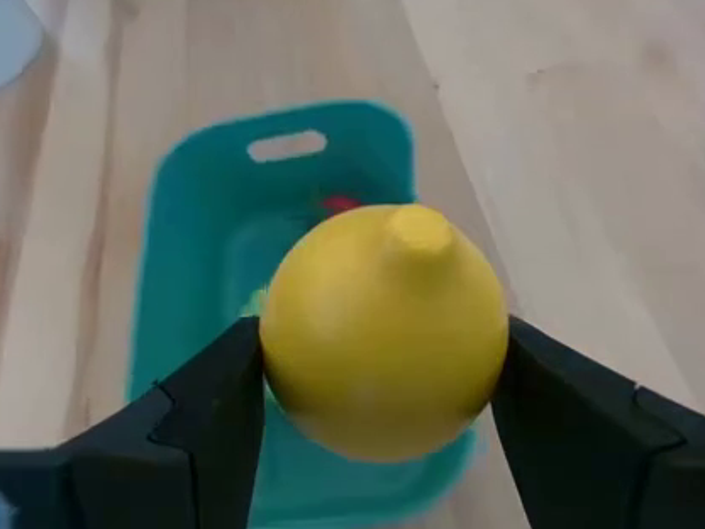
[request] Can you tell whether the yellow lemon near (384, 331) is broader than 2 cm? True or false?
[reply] True
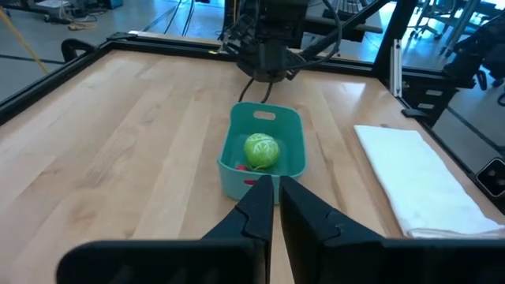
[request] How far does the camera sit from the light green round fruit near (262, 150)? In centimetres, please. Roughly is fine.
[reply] Approx. 33 cm
